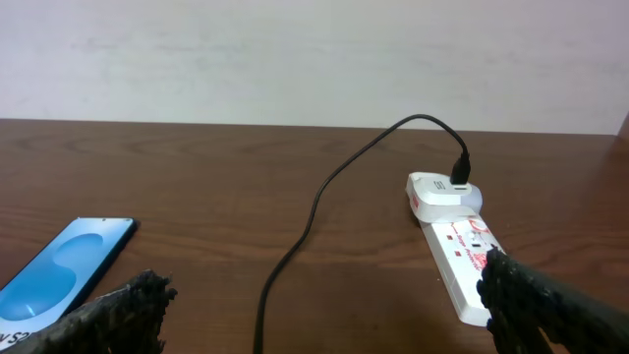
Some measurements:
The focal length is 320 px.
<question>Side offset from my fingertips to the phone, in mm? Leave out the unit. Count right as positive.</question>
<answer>-231</answer>
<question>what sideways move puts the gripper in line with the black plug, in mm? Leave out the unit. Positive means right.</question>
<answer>158</answer>
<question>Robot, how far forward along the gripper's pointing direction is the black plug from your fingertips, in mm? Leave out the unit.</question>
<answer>238</answer>
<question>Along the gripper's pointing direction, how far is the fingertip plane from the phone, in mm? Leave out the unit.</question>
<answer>138</answer>
